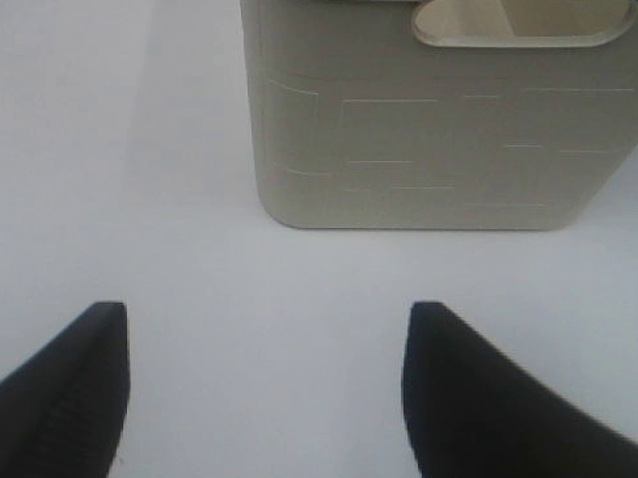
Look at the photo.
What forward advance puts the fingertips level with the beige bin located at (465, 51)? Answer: 15.1 cm
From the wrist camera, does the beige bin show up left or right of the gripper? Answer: right
